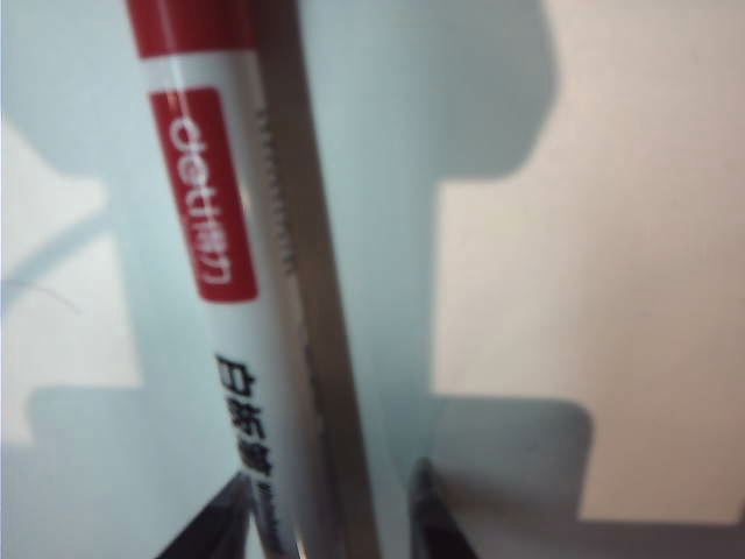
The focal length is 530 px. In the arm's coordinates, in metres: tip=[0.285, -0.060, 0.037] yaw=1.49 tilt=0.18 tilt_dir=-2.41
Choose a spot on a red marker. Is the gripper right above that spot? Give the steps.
Red marker: pixel (194, 43)
Going straight down, the gripper lands at: (330, 492)
Error right in the image ≈ -0.016 m
Error up in the image ≈ 0.073 m
Image right, in the arm's axes = (cos(yaw), sin(yaw)) = (cos(1.49), sin(1.49)) = (0.081, 0.997)
Image up, in the arm's axes = (-sin(yaw), cos(yaw)) = (-0.997, 0.081)
Move = error right × image right + error up × image up = -0.016 × (0.081, 0.997) + 0.073 × (-0.997, 0.081) = (-0.074, -0.010) m
Goal = tip + move = (0.285, -0.060) + (-0.074, -0.010) = (0.211, -0.070) m
Distance to move = √((-0.074)² + (-0.010)²) = 0.075 m
Lined up (within 0.02 m)? 0.075 ≥ 0.02, so no
